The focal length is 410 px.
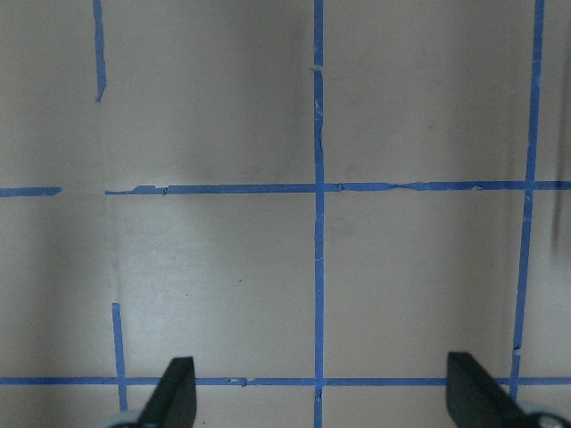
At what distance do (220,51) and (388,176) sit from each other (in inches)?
9.19

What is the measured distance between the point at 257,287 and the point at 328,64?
26.8 cm

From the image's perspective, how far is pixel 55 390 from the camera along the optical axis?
521 millimetres

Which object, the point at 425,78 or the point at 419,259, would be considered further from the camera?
the point at 419,259

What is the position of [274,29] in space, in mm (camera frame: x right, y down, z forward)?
(-14, -201, 452)

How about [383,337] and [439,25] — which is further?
[383,337]

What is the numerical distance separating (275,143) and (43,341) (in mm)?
377

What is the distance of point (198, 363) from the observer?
511 millimetres

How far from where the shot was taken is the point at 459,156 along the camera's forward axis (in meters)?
0.467

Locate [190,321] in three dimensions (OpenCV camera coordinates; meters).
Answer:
(-0.117, 0.130, 0.503)

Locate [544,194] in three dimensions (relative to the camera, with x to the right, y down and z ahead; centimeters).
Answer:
(29.3, -2.2, 47.1)

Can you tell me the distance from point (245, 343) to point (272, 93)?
298 millimetres

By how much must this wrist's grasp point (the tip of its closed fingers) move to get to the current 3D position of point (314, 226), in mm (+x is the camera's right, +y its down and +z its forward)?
(20, -43, 323)

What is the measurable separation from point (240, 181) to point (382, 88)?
0.621 feet

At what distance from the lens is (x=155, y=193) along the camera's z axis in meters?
0.482

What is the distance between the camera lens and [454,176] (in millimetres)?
471

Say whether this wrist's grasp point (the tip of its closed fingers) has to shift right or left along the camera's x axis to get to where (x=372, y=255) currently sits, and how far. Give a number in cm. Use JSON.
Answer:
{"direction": "right", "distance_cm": 8.8}

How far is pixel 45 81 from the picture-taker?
466 millimetres

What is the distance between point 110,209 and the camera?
1.594ft

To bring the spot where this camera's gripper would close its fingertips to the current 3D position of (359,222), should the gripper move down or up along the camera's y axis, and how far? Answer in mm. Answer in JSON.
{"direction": "up", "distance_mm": 48}

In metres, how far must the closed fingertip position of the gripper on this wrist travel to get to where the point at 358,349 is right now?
0.367

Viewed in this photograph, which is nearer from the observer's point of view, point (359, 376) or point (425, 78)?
point (425, 78)

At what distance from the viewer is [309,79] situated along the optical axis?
1.506 ft

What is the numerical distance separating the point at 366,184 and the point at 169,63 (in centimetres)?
25.8

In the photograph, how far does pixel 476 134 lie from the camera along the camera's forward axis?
0.463 m
